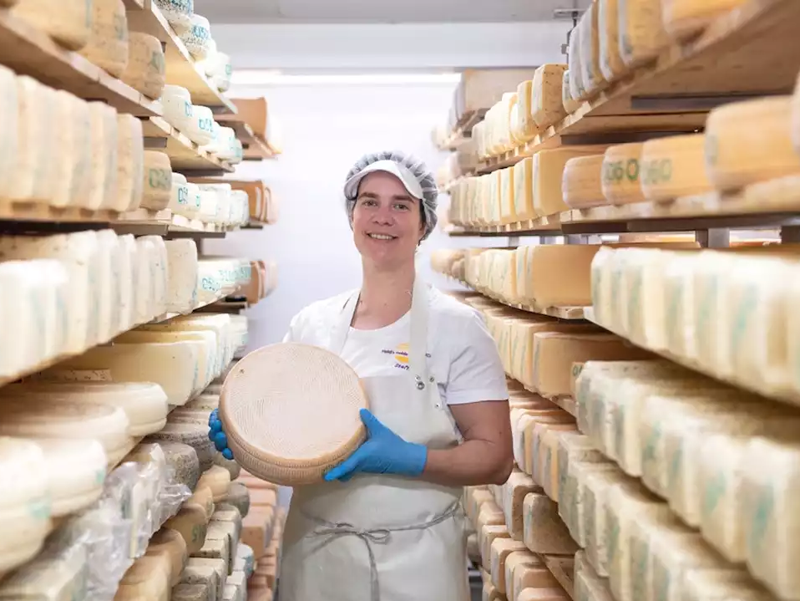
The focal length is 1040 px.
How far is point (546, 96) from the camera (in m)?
3.400
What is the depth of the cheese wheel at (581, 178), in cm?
281.6
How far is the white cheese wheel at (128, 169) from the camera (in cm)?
218.4
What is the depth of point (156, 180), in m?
2.654
